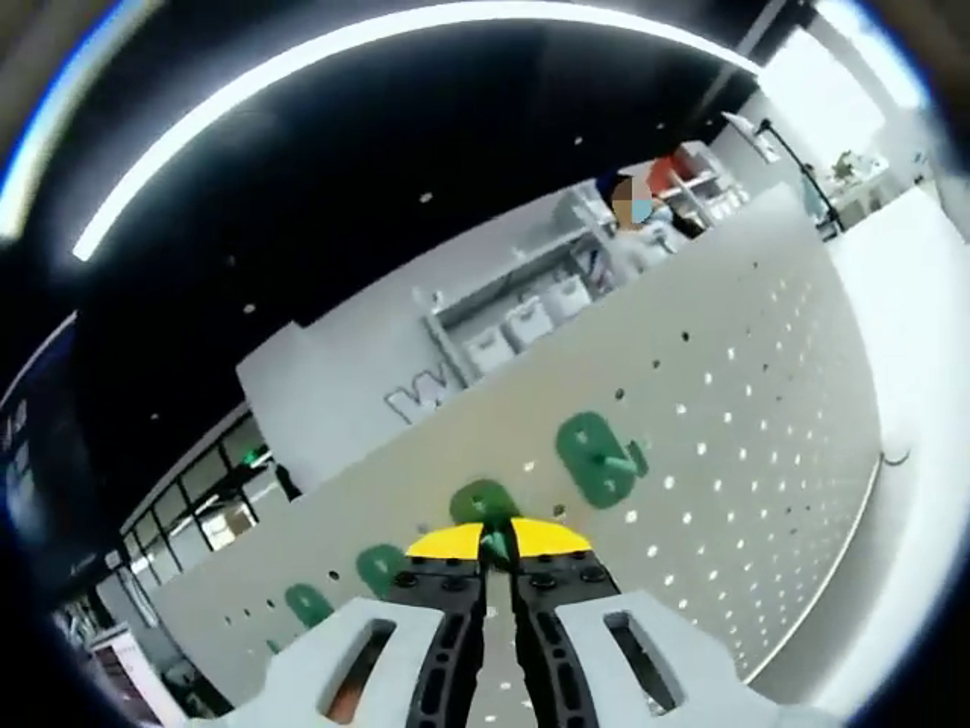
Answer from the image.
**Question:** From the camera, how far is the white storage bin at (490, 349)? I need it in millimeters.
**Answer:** 2077 mm

